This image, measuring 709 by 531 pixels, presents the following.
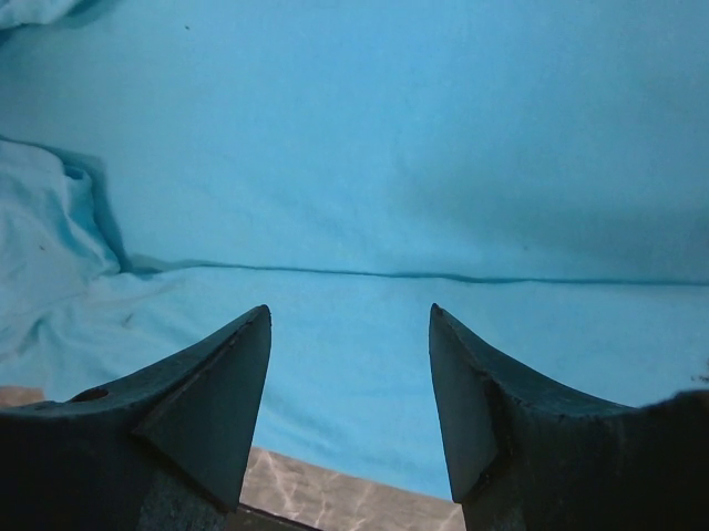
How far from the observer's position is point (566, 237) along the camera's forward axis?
18.2 centimetres

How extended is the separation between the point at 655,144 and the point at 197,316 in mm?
254

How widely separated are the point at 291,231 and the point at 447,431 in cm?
14.2

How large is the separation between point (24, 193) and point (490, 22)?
29.4cm

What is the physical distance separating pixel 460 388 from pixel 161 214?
21.8 centimetres

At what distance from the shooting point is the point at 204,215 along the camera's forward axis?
243mm

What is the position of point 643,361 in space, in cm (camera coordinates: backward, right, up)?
(-19.0, 12.3, -4.3)

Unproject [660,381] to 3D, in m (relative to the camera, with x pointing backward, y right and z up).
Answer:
(-0.190, 0.132, -0.052)

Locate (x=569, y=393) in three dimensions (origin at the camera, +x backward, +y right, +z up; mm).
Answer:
(-77, 37, -23)

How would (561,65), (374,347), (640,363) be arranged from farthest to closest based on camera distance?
(374,347) > (640,363) > (561,65)

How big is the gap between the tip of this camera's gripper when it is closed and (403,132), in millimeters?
88

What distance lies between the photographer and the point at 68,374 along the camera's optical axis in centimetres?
33.7

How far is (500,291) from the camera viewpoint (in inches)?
7.88

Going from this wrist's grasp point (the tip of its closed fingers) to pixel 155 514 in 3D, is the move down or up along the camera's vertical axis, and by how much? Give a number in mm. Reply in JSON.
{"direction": "down", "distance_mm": 24}

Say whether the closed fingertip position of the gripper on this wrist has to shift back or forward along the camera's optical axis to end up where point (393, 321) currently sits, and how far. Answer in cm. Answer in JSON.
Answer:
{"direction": "forward", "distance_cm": 7.7}

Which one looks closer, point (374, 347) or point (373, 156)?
point (373, 156)

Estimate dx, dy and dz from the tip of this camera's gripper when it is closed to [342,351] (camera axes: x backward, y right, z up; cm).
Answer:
(-9.6, -0.6, -3.1)

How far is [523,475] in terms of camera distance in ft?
0.201

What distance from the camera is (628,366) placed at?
0.193 meters

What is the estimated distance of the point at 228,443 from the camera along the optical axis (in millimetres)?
104

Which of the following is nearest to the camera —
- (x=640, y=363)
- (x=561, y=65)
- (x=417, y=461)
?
(x=561, y=65)

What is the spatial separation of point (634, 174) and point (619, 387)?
0.098 m

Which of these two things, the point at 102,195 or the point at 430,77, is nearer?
the point at 430,77

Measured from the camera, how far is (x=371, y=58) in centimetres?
18.2

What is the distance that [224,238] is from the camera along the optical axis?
0.245 meters

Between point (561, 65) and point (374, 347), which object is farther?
point (374, 347)

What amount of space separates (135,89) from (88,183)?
67 mm
